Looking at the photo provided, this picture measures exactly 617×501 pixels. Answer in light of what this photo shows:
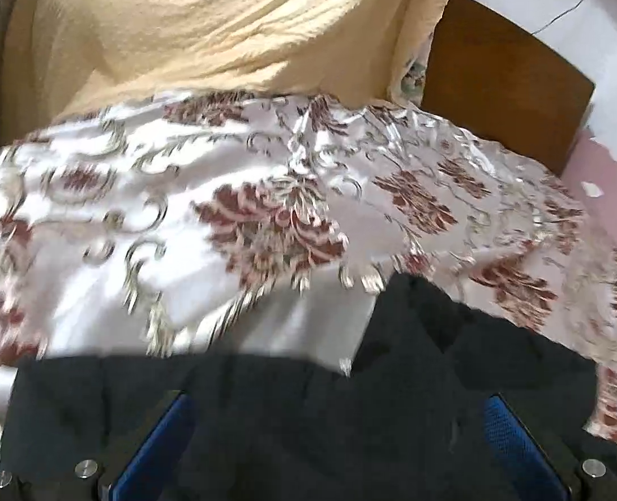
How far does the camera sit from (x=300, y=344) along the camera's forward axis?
0.834 feet

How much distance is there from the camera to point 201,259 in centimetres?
27.4

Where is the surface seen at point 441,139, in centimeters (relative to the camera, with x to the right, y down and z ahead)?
(36.5, -32.3, 90.2)

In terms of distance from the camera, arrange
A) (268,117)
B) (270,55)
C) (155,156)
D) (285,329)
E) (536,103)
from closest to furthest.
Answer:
(285,329) → (155,156) → (268,117) → (270,55) → (536,103)

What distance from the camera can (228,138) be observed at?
1.407ft

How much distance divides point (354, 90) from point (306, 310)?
856mm

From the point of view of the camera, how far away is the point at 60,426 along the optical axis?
12.2cm

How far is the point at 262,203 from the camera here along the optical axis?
35.8 cm

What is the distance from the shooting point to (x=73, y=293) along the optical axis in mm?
202

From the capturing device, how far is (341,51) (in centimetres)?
78.9

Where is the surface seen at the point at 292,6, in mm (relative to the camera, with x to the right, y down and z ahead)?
(-50, -563, 656)

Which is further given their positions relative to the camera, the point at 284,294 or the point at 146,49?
the point at 146,49

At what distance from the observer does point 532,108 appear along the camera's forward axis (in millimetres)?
1047

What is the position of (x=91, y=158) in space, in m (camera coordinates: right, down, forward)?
(-0.222, -0.100, 0.299)

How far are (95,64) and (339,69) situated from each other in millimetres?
600

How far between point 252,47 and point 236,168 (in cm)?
40.9

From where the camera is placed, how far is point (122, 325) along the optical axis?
20.3 centimetres

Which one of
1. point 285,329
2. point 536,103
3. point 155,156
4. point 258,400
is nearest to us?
point 258,400

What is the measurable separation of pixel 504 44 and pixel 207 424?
1.367 meters

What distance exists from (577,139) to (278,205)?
56.89 inches

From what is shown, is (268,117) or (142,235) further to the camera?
(268,117)

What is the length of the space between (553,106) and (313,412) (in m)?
1.432

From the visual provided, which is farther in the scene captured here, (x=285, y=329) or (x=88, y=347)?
(x=285, y=329)
